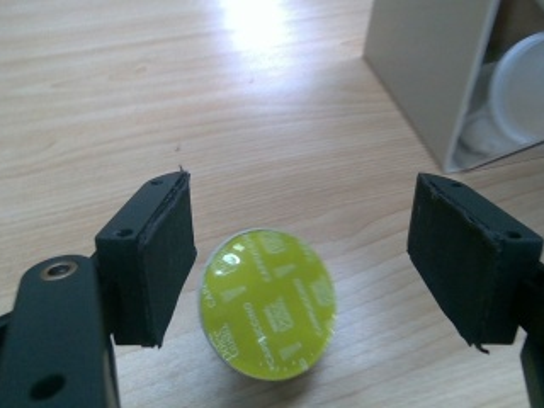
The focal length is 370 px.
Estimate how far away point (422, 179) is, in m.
0.102
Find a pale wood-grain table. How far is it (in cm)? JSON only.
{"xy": [46, 102], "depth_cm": 24.7}
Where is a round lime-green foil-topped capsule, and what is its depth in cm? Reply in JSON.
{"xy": [266, 303], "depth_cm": 12.9}
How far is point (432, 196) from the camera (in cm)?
9.6
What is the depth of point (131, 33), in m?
0.300
